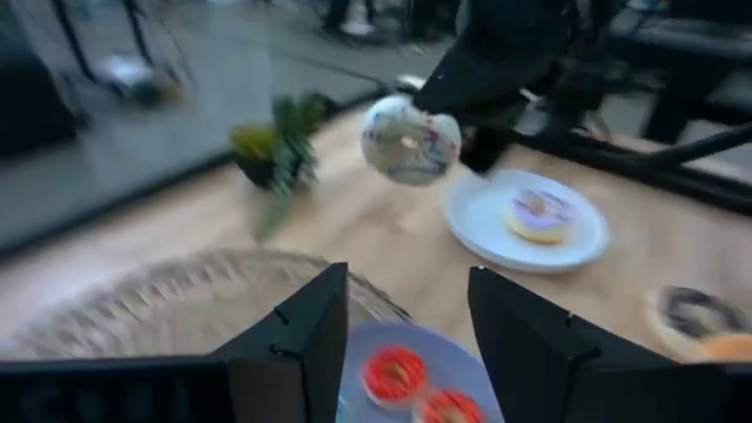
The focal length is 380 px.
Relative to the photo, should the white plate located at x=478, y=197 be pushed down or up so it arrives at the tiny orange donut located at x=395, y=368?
down

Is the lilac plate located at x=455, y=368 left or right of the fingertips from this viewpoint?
right

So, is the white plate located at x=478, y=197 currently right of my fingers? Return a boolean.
true

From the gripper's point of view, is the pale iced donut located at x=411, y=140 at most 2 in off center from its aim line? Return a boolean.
true

